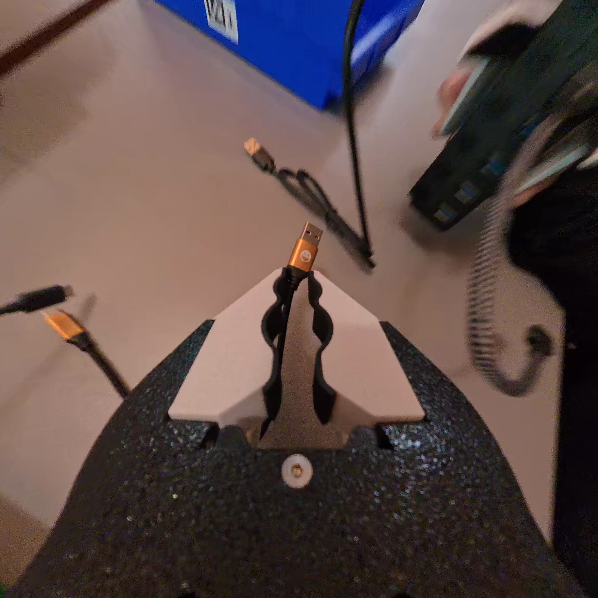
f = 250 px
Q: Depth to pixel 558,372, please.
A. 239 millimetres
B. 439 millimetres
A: A. 239 millimetres
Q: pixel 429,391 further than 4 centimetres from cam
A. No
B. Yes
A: B. Yes
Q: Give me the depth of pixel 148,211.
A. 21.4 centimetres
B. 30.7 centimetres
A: A. 21.4 centimetres
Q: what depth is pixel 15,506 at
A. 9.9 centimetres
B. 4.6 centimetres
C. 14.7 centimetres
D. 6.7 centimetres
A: C. 14.7 centimetres
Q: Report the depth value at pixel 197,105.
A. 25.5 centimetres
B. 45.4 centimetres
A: A. 25.5 centimetres
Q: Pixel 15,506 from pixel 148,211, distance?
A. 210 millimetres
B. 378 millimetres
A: A. 210 millimetres
